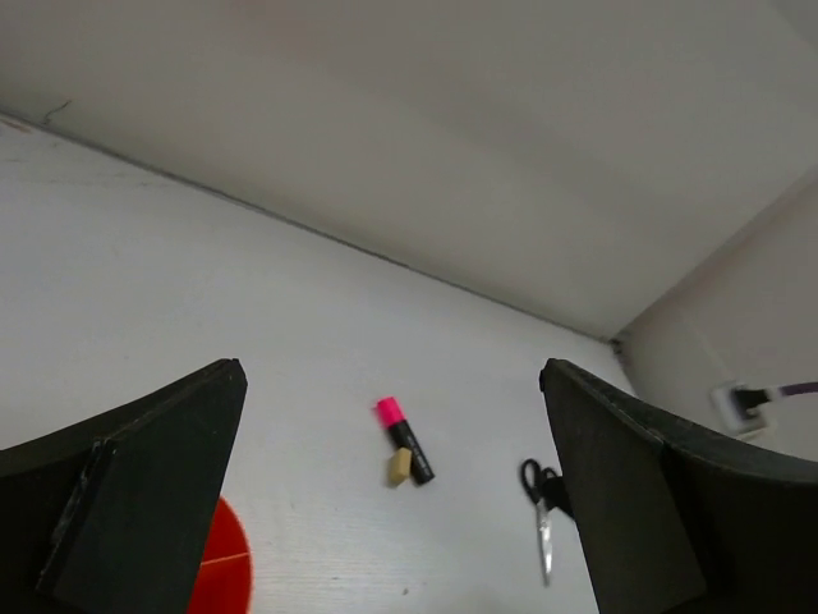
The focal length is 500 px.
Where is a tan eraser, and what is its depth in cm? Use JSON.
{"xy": [400, 467], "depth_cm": 52.4}
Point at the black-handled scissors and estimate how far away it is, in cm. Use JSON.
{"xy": [540, 512], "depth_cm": 61.5}
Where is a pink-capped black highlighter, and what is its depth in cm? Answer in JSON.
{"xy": [405, 441], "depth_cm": 55.8}
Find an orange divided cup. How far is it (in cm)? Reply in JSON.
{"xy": [228, 576], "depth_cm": 31.4}
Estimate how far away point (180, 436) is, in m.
0.11
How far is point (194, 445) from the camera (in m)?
0.12
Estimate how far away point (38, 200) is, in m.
0.52
